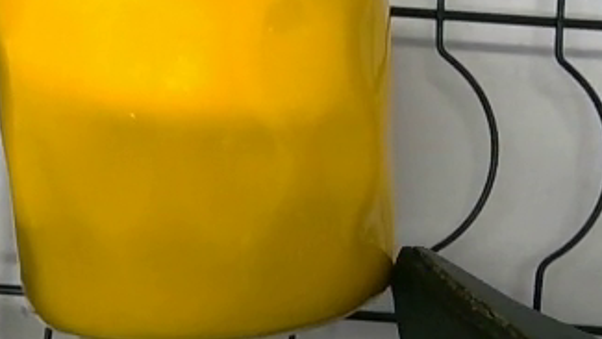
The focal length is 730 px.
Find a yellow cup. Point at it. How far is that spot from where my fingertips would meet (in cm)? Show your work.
Where the fingertips would meet: pixel (185, 259), depth ~ 14.9 cm
Yellow cup: pixel (189, 15), depth ~ 12.3 cm
Forward = object depth - fingertip depth = 12.3 - 14.9 = -2.6 cm
Right of the fingertips ~ 0.2 cm
Down from the fingertips ~ -4.4 cm
Distance = sqrt(forward**2 + right**2 + down**2) = sqrt((-2.6)**2 + 0.2**2 + (-4.4)**2) = 5.1 cm
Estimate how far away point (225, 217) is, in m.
0.126
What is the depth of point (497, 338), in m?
0.096
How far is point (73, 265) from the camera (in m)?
0.135
